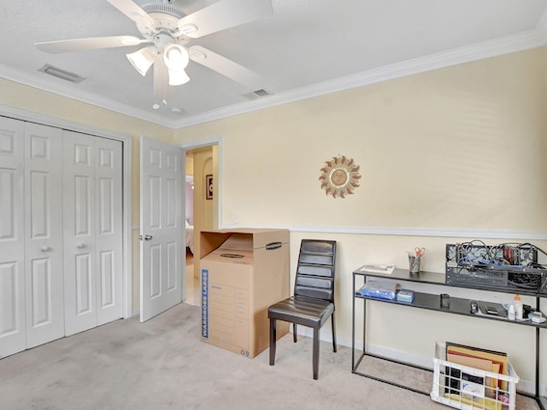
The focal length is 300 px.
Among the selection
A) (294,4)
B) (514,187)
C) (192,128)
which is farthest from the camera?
(192,128)

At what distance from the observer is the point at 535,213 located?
207cm

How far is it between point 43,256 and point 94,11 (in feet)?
7.24

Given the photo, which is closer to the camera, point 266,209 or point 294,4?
point 294,4

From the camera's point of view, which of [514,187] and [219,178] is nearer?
[514,187]

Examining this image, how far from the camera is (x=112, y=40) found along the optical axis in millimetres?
1549

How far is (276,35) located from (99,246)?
2.78m

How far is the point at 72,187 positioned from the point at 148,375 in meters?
1.96

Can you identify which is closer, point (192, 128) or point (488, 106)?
point (488, 106)

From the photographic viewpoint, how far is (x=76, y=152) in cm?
301

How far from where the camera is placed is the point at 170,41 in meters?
1.61

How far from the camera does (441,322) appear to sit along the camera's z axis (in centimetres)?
235

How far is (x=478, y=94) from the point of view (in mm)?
2250

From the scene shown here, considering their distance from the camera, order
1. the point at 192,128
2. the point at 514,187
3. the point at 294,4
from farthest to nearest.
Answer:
the point at 192,128 > the point at 514,187 > the point at 294,4

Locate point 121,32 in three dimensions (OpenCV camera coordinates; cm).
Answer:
(-104, -117, 200)

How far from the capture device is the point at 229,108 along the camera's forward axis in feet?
11.4

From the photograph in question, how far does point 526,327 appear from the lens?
211 centimetres

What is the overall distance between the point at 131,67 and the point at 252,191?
1.65m

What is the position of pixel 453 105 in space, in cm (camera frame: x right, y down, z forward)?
(141, -78, 233)

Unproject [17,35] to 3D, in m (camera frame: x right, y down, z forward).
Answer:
(-1.77, -1.18, 2.03)

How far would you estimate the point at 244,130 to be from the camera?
342cm

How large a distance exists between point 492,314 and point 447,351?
1.37 ft

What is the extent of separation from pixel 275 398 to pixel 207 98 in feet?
9.34
